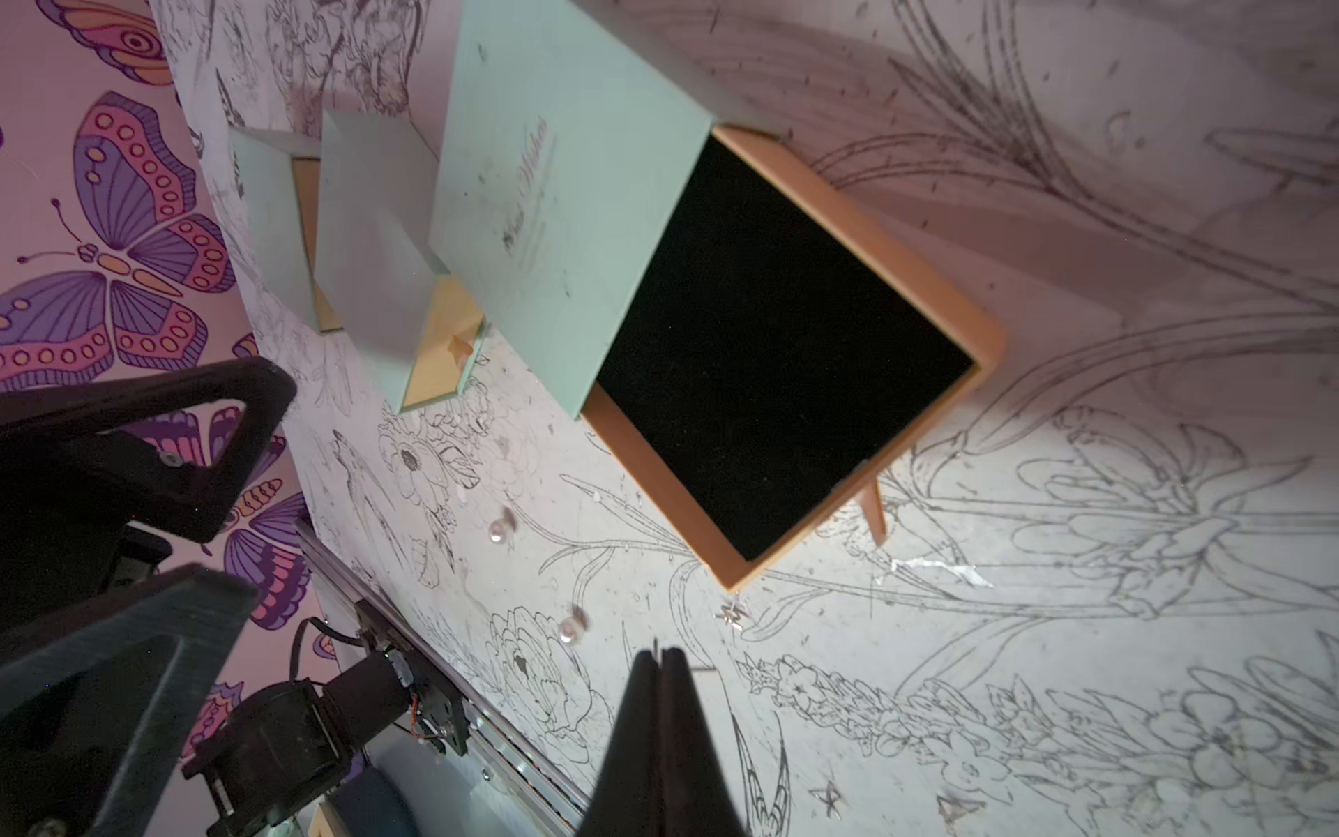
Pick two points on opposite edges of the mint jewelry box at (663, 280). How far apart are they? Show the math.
Real span ≈ 15.8 cm
Edge pixels: (451, 93), (879, 471)
Span in pixels = √((879 - 451)² + (471 - 93)²) = 571 px
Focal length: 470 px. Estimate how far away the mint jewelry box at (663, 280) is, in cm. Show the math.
Distance from the camera = focal length × real span / span in pixels = 470 × 15.8 / 571 = 13.0 cm
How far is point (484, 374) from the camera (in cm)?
24.6
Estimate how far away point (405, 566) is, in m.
0.410
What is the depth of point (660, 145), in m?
0.106
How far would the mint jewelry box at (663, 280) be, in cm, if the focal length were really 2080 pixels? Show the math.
Distance from the camera = focal length × real span / span in pixels = 2080 × 15.8 / 571 = 57.6 cm
